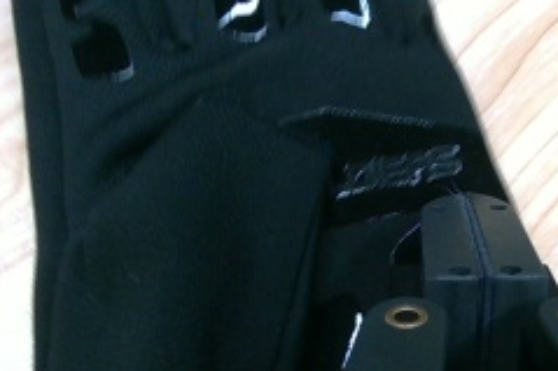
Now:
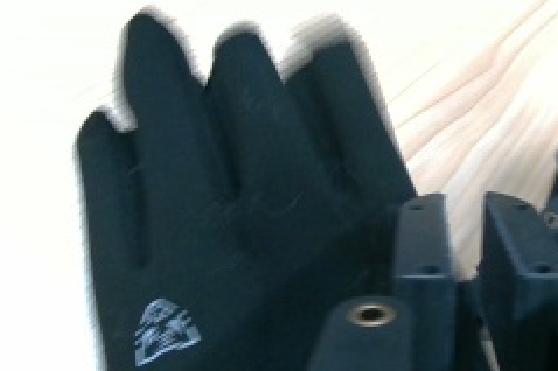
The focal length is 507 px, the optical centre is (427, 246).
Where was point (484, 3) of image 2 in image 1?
out of view
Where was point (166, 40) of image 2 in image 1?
out of view
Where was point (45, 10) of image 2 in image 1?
out of view
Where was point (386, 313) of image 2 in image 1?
on the gripper
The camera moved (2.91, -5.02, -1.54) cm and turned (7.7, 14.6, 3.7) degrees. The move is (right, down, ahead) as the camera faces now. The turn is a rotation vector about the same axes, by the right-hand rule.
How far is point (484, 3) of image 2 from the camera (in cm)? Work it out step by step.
In image 1: out of view, so can't triangulate
Depth ≈ 31.9 cm
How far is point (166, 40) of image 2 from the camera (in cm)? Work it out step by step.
In image 1: out of view, so can't triangulate
Depth ≈ 19.5 cm
